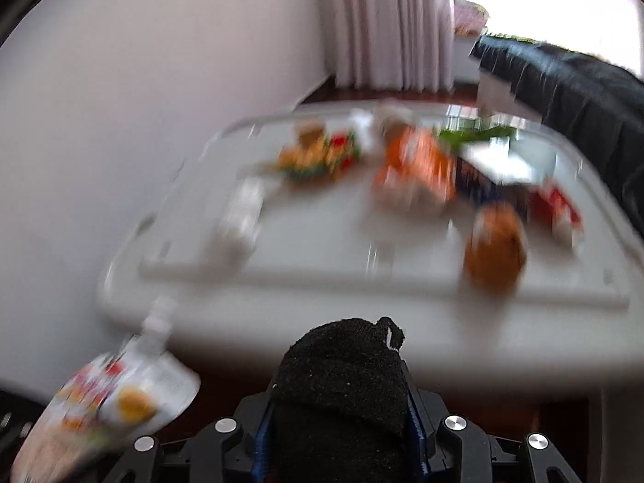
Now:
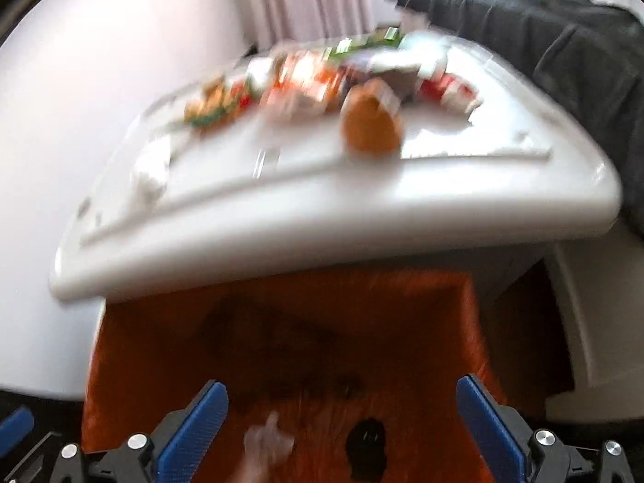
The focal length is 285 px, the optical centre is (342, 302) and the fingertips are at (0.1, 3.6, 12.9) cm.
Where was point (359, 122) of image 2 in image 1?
[490, 256]
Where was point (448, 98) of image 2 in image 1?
[557, 225]
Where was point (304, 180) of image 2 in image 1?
[421, 302]
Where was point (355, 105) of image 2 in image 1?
[494, 235]
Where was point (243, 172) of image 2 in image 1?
[352, 267]
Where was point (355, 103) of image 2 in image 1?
[494, 233]
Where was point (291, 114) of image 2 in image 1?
[409, 207]
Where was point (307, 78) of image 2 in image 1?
[426, 165]
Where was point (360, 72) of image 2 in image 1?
[486, 178]
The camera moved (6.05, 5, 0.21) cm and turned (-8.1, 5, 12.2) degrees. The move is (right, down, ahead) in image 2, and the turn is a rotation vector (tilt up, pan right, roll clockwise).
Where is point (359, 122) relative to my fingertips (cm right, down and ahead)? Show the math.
In image 1: (490, 256)
Lens distortion: too large to triangulate
Depth by eye: about 16.7 cm
Right of the camera: about 1.2 cm
Down from the camera: about -12.4 cm
Offset = (right, down, depth) - fingertips = (1.2, -12.4, 16.7) - (0.1, 3.6, 12.9) = (1.1, -16.0, 3.8) cm
Between the fingers? no
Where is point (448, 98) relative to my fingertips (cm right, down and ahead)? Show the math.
In image 1: (557, 225)
Lens distortion: too large to triangulate
Depth by eye: about 19.8 cm
Right of the camera: about 9.7 cm
Down from the camera: about -18.7 cm
Offset = (right, down, depth) - fingertips = (9.7, -18.7, 19.8) - (0.1, 3.6, 12.9) = (9.6, -22.3, 6.9) cm
Between the fingers? no
